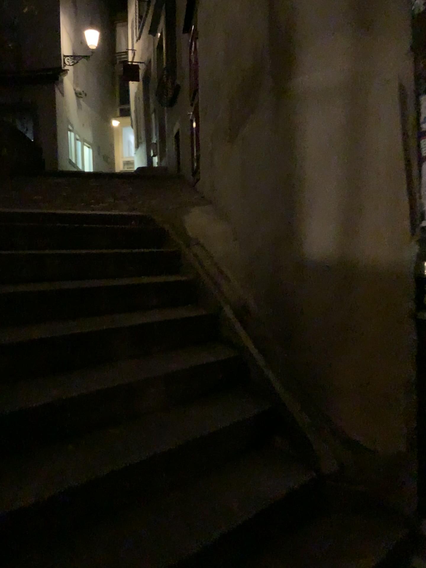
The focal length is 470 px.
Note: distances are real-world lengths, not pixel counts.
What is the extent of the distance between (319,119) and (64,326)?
1.57 m

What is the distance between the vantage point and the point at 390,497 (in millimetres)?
1994

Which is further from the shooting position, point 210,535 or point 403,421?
point 403,421

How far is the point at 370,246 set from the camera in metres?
2.07

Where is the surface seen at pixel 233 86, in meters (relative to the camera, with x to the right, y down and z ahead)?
(0.16, -1.43, 3.53)

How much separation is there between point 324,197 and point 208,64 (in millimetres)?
2794

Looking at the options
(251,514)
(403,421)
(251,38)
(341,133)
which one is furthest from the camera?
(251,38)

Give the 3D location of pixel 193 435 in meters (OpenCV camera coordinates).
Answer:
(-0.08, 0.65, 1.95)

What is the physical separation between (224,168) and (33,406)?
8.97ft

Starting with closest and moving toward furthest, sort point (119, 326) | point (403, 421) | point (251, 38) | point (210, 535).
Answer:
point (210, 535)
point (403, 421)
point (119, 326)
point (251, 38)

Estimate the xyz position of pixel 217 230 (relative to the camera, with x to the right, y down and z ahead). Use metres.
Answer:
(0.04, -0.37, 3.72)

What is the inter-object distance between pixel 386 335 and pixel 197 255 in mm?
1644

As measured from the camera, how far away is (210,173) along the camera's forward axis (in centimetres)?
451

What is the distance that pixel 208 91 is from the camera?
175 inches

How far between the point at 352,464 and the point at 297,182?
130 cm

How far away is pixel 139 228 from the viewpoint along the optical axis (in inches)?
146

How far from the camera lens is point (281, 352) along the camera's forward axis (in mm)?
2484

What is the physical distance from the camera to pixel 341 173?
213 cm

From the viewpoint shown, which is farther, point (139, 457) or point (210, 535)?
point (139, 457)

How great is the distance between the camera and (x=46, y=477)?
1.60 meters

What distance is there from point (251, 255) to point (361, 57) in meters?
1.35

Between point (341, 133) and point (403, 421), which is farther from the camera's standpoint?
point (341, 133)

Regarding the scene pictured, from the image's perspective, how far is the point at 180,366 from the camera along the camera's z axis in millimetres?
2332
